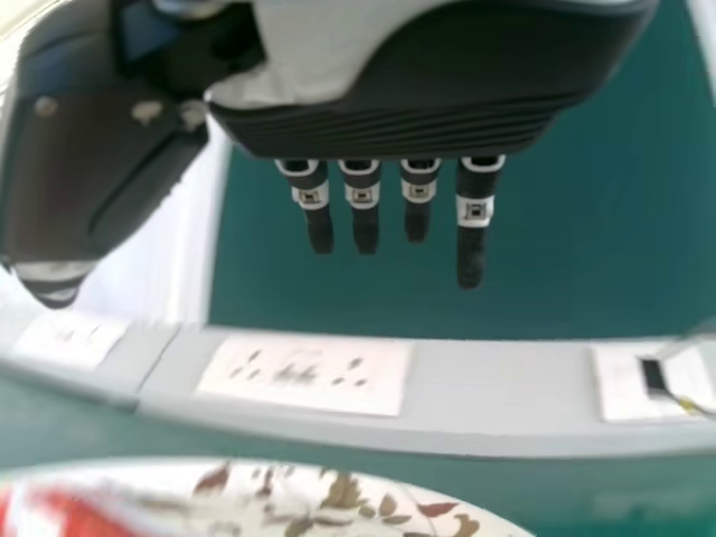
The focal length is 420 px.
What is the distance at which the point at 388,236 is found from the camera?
461mm

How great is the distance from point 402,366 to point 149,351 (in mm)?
305

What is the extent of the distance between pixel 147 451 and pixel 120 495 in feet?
0.479

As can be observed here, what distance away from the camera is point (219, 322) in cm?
49.9

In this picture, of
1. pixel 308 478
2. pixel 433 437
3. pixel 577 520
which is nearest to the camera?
pixel 577 520

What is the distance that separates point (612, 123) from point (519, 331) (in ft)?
0.856

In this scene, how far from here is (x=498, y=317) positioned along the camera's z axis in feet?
1.370

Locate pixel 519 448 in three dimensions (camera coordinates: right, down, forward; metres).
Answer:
(0.115, 0.149, 0.322)

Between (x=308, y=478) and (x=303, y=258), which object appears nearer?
(x=308, y=478)

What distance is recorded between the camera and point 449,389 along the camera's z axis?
0.373m

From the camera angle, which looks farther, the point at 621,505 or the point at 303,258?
the point at 303,258

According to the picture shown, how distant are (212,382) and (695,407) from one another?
1.505ft

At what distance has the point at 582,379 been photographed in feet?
1.157

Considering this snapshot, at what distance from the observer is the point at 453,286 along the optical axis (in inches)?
17.05

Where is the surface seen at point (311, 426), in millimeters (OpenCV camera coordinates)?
(-63, 143, 363)

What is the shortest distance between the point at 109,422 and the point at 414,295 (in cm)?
35.1

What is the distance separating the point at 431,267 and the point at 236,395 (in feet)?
0.780

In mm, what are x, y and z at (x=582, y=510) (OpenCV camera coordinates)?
(123, 149, 217)

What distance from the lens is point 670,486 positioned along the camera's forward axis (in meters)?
0.228

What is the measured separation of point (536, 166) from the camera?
17.21 inches

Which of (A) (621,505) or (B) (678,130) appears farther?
(B) (678,130)

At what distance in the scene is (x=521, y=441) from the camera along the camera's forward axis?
32.3 cm

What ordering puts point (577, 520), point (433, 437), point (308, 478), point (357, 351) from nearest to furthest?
point (577, 520), point (308, 478), point (433, 437), point (357, 351)
